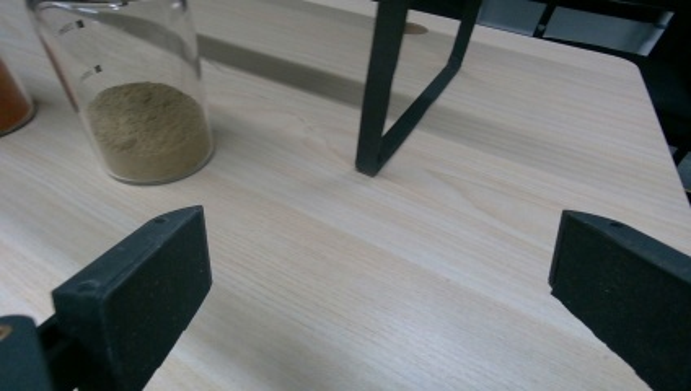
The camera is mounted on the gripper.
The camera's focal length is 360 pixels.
Operator: What depth would a depth sensor at the camera report for the surface at (362, 165)?
Robot: 11.4 cm
Operator: From where the camera stands, is the surface at (525, 90) or the surface at (419, 375) closer?
Robot: the surface at (419, 375)
Operator: distance from the surface at (484, 375) to the surface at (272, 246)?
Robot: 5.6 cm
Operator: Any idea how far the surface at (362, 165) is from the surface at (494, 295)?
Robot: 5.4 cm
Operator: How far into the scene is the surface at (506, 347), counting from the camera?
Robot: 7.6 cm
Operator: What's the distance to the surface at (272, 246) from the camera position?
Robot: 9.1 cm
Operator: How far would I have to move to get from the surface at (419, 375) to the surface at (525, 90) in a straight line?
Robot: 16.6 cm
Operator: What's the range from the camera to the surface at (494, 295)?
Robot: 8.6 cm
